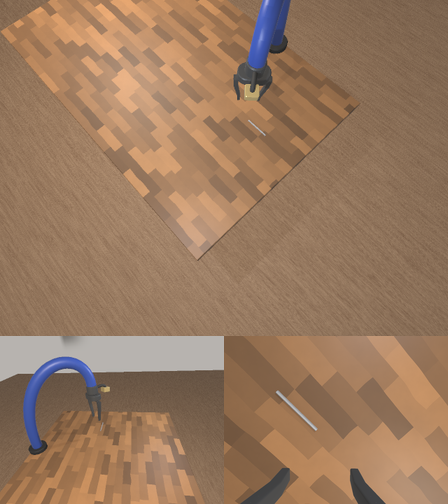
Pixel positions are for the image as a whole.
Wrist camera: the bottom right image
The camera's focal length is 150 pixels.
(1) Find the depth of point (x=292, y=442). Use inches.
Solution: 9.6 inches
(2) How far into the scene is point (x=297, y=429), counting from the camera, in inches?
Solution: 9.5 inches
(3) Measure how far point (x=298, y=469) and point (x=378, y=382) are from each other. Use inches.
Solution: 7.5 inches
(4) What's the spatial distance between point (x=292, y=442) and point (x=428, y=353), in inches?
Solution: 10.1 inches
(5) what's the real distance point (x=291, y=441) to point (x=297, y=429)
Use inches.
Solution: 0.8 inches
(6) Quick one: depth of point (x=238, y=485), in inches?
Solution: 9.7 inches
